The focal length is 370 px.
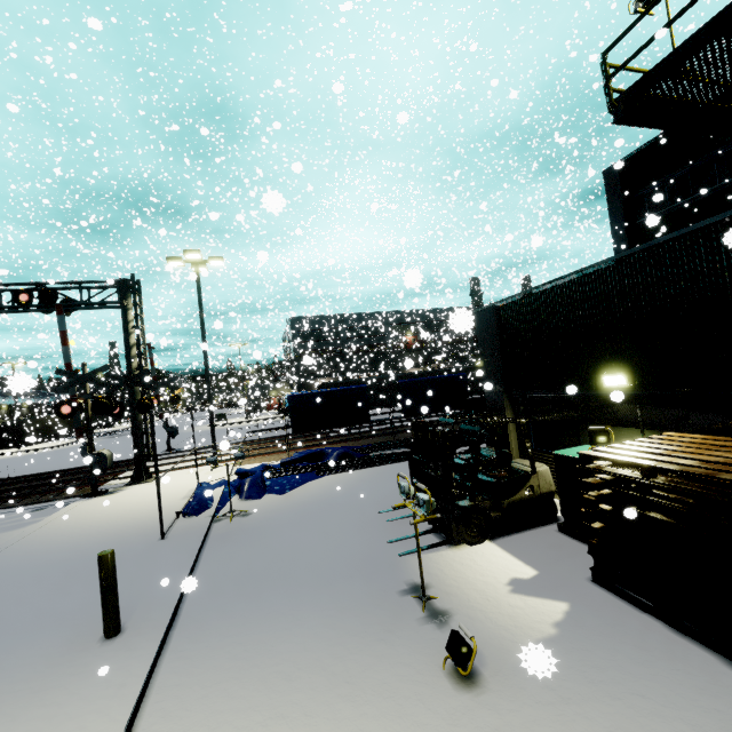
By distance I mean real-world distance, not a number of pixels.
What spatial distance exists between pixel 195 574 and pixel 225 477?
7.98m

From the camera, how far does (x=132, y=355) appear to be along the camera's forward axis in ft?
52.2

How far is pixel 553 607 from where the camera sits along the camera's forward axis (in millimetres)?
4973

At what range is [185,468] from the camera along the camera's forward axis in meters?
17.6

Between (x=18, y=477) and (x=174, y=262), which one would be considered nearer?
(x=174, y=262)

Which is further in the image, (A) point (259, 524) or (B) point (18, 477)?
(B) point (18, 477)

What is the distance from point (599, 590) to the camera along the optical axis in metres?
5.22

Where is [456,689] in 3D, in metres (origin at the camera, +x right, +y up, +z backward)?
(0.96, -3.42, -3.87)

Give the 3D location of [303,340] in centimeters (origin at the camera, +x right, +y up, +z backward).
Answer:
(-1021, 422, -5997)

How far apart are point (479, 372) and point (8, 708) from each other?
29.3 ft

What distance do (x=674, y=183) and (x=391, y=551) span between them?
25084mm

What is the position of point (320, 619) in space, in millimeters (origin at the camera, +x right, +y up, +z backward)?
(-652, -3658, -5285)

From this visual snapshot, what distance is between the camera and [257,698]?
159 inches

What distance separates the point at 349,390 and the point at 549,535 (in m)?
12.2

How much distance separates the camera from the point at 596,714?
342cm

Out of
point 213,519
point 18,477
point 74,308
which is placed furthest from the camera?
point 18,477

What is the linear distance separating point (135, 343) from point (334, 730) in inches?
655

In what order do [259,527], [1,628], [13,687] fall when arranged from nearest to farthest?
1. [13,687]
2. [1,628]
3. [259,527]

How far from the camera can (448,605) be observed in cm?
527

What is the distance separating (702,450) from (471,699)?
13.9ft

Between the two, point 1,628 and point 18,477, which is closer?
point 1,628

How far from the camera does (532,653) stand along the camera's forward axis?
1.84 m

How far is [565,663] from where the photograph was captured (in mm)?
4023
